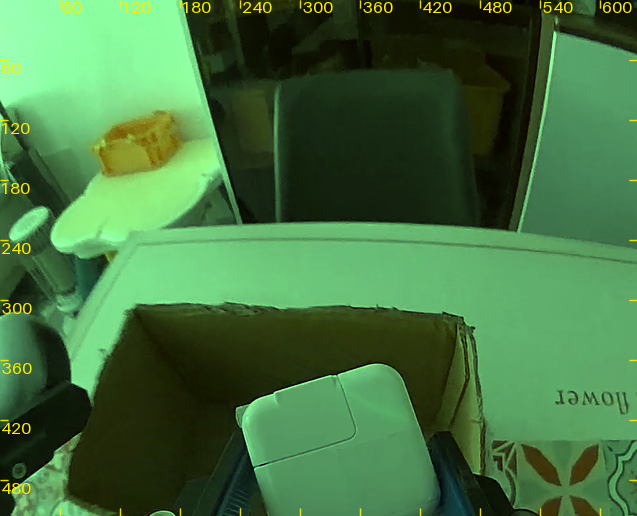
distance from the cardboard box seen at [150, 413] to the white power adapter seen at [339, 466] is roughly 25.0 cm
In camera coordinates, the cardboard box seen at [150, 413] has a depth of 28.5 cm.
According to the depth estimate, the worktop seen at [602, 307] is 40.6 cm from the camera.
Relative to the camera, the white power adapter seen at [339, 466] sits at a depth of 8.8 cm.
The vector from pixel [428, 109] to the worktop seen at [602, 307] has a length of 49.9 cm.
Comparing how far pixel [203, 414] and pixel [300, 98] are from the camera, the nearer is pixel [203, 414].
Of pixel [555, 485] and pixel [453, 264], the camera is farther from pixel [453, 264].
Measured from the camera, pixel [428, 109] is 74.5 cm away.
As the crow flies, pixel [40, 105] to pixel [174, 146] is 77.8 cm.
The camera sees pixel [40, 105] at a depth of 146.1 cm.
